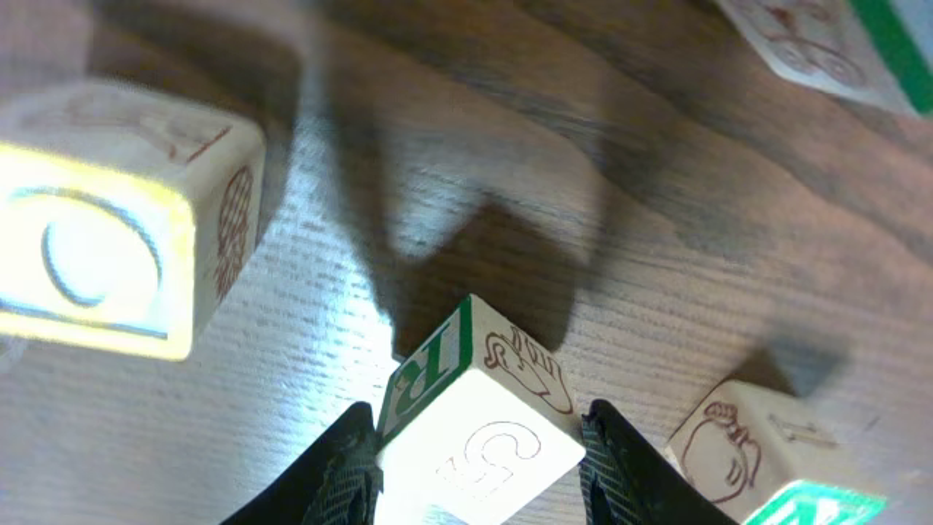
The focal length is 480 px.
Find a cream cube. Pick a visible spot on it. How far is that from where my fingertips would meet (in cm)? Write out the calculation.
Where the fingertips would meet: pixel (465, 430), depth ≈ 9.5 cm
Cream cube: pixel (131, 165), depth ≈ 5.9 cm
Forward = object depth − fingertip depth = 5.9 − 9.5 = -3.6 cm
Right of the fingertips ≈ -4.1 cm
Down from the fingertips ≈ -4.6 cm
Distance = √(forward² + right² + down²) = √((-3.6)² + (-4.1)² + (-4.6)²) = 7.1 cm
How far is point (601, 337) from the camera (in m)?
0.115
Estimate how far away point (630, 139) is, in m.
0.090
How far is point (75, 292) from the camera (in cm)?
6.5
